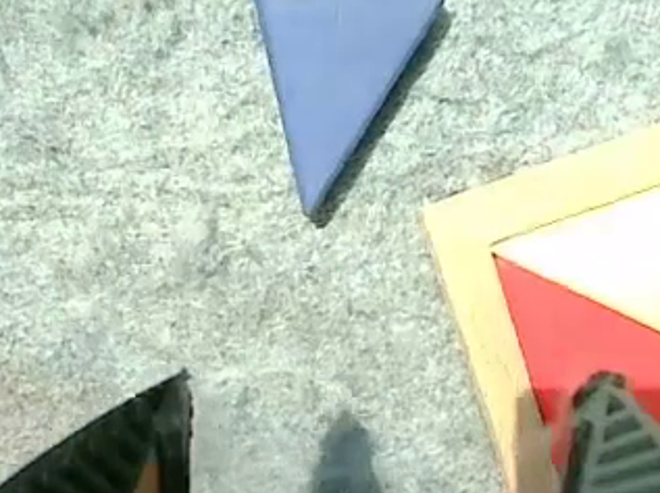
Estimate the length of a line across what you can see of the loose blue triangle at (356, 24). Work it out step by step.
Real span ≈ 3.4 cm
Endpoints: (265, 46), (441, 5)
Span in pixels = √((441 − 265)² + (46 − 5)²) = 181 px
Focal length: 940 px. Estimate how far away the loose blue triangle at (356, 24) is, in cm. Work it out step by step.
Depth = focal length × real span / span in pixels = 940 × 3.4 / 181 = 17.7 cm
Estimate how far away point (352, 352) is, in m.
0.199
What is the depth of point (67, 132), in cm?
19.3
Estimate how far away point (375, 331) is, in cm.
19.8
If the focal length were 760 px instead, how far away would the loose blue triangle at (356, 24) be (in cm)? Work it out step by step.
Depth = focal length × real span / span in pixels = 760 × 3.4 / 181 = 14.3 cm
